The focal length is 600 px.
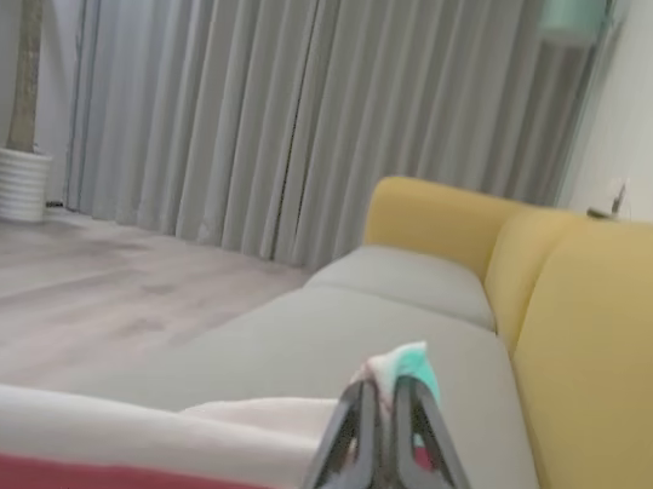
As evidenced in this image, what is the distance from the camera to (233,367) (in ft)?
2.576

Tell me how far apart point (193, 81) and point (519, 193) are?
6.580 ft

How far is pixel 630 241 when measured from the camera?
0.902 m

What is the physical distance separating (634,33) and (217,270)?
85.53 inches

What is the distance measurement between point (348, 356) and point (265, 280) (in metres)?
2.225

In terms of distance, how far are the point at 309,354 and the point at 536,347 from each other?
0.528 m

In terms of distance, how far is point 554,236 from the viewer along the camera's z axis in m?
1.500

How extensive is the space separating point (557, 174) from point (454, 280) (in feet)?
5.459

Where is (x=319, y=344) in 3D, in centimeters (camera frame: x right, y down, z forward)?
(-1.2, 16.0, 94.9)

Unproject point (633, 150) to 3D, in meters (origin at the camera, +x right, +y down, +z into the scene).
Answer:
(1.060, -0.327, 2.061)

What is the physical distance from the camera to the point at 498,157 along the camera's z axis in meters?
3.465

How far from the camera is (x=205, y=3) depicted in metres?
3.742

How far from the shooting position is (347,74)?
11.822 feet

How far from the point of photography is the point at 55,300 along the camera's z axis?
209.8 centimetres

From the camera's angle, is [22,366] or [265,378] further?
[22,366]

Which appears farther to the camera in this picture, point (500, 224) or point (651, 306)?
point (500, 224)

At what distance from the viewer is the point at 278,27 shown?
366.5cm

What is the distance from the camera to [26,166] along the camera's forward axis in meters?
3.199

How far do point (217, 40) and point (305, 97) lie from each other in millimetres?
603

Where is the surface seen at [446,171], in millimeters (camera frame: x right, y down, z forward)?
(695, -416, 3523)

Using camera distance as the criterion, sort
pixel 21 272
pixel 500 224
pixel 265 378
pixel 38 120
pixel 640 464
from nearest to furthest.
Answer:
pixel 640 464 < pixel 265 378 < pixel 21 272 < pixel 500 224 < pixel 38 120

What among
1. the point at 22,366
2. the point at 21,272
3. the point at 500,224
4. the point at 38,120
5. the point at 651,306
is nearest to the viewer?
the point at 651,306
